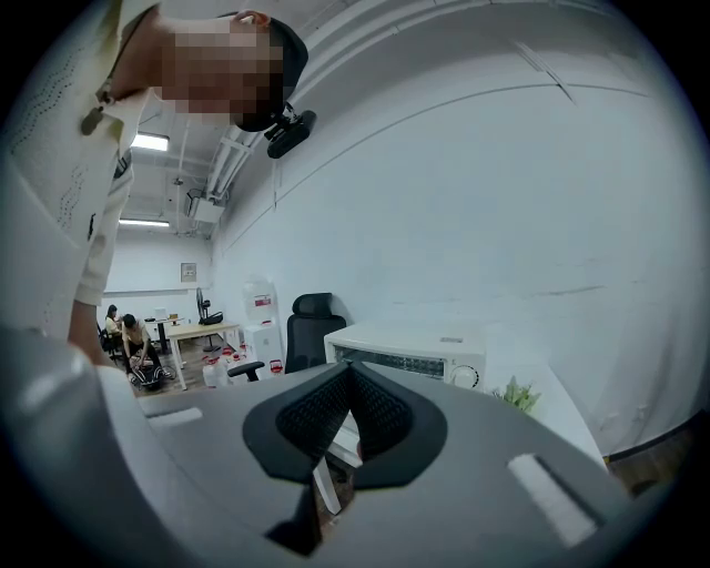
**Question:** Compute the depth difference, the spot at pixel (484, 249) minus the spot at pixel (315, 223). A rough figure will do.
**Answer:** -63 cm

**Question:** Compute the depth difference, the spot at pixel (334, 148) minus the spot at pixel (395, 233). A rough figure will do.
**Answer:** 25 cm

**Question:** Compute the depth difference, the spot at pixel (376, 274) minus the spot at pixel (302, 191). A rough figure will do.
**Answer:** -41 cm

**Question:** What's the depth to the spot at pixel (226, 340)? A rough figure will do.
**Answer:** 277 cm

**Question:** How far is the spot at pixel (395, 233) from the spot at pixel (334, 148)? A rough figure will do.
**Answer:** 92 cm

